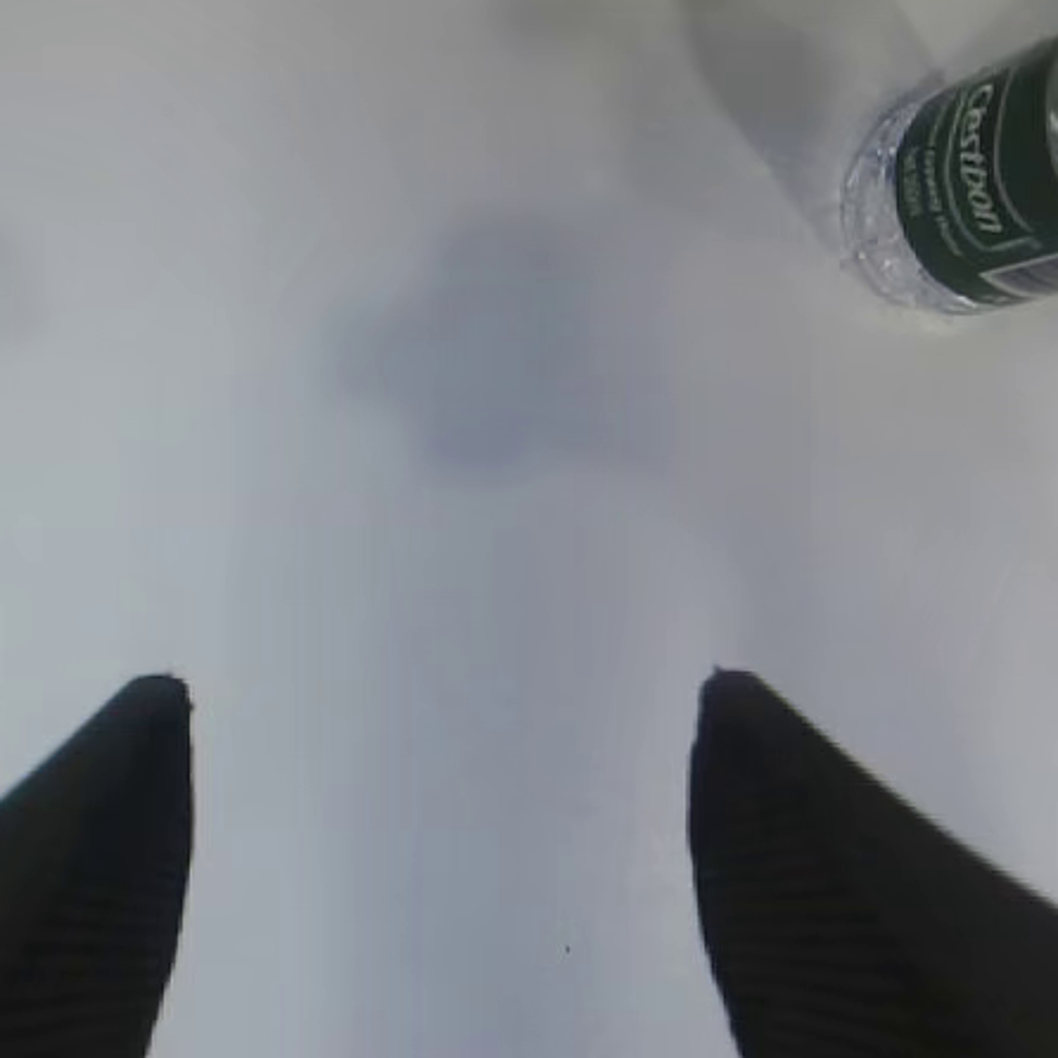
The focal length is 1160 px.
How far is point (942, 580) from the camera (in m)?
0.316
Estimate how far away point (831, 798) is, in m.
0.092
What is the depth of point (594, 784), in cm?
29.3
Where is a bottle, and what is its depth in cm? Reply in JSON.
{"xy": [1025, 181], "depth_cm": 24.8}
